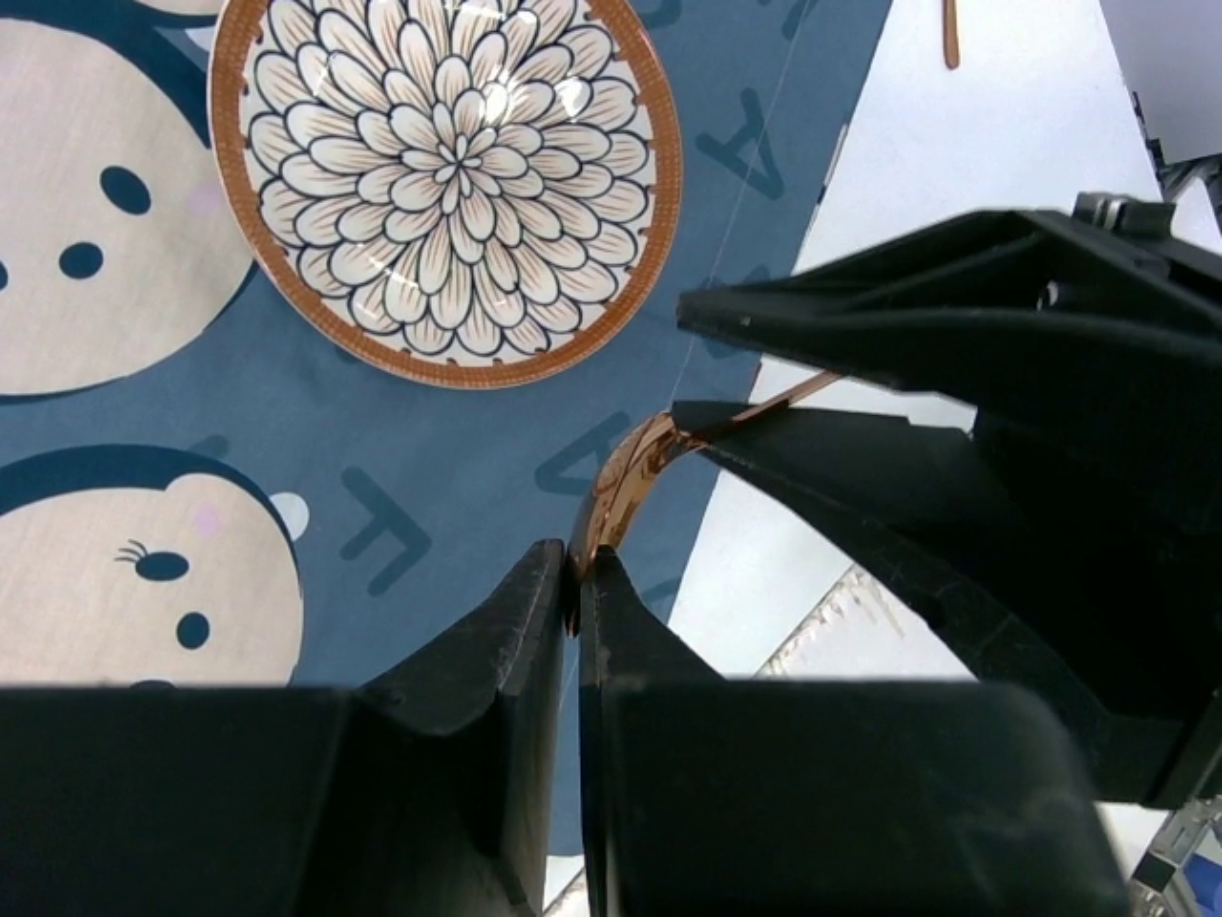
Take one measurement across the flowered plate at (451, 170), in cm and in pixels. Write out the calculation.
Actual span ≈ 19.8 cm
Edges: (228, 193), (678, 193)
Span in pixels = 678 − 228 = 450 px
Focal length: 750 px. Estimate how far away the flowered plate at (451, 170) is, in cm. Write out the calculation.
Distance from the camera = focal length × actual span / span in pixels = 750 × 19.8 / 450 = 33.0 cm
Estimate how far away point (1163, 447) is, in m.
0.100
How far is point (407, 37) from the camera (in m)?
0.323
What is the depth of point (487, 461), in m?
0.370
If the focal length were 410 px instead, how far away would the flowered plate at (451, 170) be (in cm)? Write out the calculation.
Distance from the camera = focal length × actual span / span in pixels = 410 × 19.8 / 450 = 18.0 cm
